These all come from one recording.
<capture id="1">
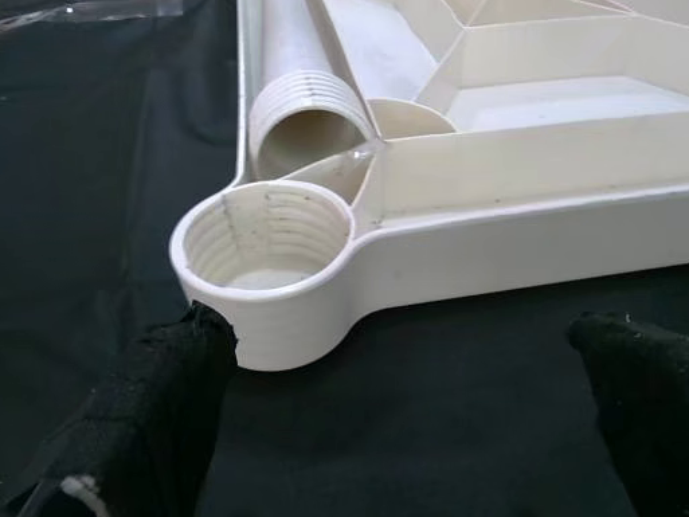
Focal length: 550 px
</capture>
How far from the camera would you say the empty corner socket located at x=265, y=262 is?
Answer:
Roughly 194 millimeters.
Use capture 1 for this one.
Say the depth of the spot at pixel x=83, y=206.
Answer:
Roughly 241 millimeters.
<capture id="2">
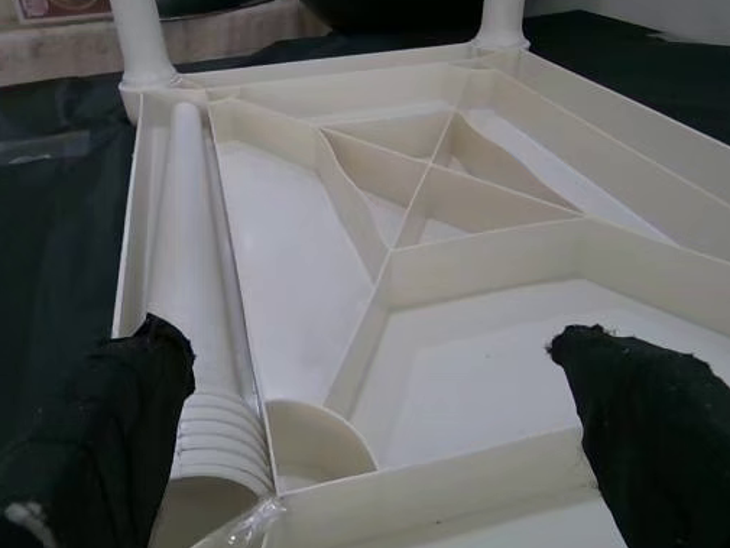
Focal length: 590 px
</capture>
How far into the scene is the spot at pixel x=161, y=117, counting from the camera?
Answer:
Roughly 448 millimeters.
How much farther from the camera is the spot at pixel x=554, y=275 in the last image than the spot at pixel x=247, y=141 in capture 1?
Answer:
83 millimeters.
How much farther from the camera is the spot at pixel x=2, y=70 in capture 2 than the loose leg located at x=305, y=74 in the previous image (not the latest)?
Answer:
621 millimeters.
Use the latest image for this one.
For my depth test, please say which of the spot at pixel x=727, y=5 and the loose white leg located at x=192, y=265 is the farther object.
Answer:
The spot at pixel x=727, y=5.
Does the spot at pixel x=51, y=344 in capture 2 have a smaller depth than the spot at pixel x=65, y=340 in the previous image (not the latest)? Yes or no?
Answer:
No.
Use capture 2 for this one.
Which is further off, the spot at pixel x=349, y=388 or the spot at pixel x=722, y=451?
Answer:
The spot at pixel x=349, y=388.
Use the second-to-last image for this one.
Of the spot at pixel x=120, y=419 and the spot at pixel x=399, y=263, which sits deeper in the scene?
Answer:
The spot at pixel x=399, y=263.
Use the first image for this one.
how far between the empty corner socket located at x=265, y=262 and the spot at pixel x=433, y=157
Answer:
Roughly 71 millimeters.
